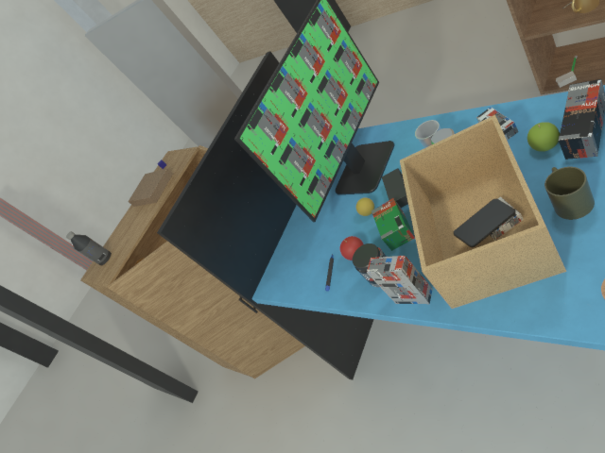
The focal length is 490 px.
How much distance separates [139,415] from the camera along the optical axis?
2.65 meters

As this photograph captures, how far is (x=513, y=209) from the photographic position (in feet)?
3.90

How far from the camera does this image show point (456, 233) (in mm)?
1212

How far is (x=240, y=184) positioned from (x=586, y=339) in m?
1.04

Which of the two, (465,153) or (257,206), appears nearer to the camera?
(465,153)

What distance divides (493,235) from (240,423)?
5.006ft

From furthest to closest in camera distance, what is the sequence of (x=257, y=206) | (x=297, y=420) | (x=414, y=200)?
(x=297, y=420), (x=257, y=206), (x=414, y=200)

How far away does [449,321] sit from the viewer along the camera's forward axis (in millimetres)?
1158

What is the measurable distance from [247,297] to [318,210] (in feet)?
1.23

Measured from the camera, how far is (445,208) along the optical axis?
136.4cm

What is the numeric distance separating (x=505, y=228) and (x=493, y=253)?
20.6cm

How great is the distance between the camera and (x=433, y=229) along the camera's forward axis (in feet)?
4.27

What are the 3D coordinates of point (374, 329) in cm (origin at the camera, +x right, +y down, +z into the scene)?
(30.7, 43.9, 209.8)

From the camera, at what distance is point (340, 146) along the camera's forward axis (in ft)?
5.14

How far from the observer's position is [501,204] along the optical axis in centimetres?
121.4

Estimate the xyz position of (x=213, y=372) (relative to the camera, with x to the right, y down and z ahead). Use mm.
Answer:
(-454, 742, 2514)

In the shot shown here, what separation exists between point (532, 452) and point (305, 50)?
1387 mm

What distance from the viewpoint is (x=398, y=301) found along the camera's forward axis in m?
1.26

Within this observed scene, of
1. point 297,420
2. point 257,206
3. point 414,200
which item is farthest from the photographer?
point 297,420

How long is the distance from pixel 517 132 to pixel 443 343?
86.9 cm

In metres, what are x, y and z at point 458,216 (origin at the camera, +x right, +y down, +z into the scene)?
(0.416, -0.027, 1.322)

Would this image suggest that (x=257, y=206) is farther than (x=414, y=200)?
Yes
